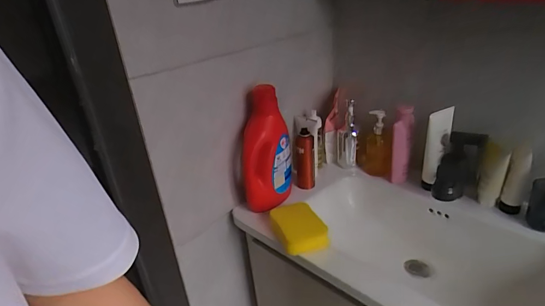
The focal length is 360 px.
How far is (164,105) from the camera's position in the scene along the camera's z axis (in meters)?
0.70

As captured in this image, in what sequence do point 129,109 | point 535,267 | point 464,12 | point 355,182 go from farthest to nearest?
point 355,182 > point 464,12 > point 535,267 > point 129,109

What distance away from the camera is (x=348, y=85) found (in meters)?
1.06

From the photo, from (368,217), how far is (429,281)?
194 millimetres

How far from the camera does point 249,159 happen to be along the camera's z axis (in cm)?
83.8

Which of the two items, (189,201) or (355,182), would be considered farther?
(355,182)

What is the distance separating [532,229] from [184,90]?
30.02 inches

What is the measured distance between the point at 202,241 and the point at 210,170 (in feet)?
0.62

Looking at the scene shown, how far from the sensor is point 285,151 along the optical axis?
0.86m

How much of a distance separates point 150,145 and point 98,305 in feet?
1.40

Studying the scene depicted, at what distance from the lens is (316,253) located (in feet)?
2.41

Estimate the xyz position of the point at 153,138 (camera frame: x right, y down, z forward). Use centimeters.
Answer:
(-24.3, -2.9, 72.6)

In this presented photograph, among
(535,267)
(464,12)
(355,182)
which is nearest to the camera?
(535,267)

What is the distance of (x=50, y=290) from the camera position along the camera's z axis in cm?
23.7

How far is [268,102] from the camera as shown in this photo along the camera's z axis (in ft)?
2.53

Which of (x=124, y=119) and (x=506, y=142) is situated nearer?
(x=124, y=119)

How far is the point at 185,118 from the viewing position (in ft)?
2.39

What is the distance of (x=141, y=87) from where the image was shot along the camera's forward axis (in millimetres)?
672

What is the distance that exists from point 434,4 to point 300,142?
1.351 feet

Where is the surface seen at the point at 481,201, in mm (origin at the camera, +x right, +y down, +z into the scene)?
(482, 112, 834)

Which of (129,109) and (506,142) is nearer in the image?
(129,109)

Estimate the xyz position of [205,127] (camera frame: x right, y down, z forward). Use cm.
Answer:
(-13.9, -5.3, 73.9)

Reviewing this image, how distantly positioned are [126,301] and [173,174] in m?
0.42
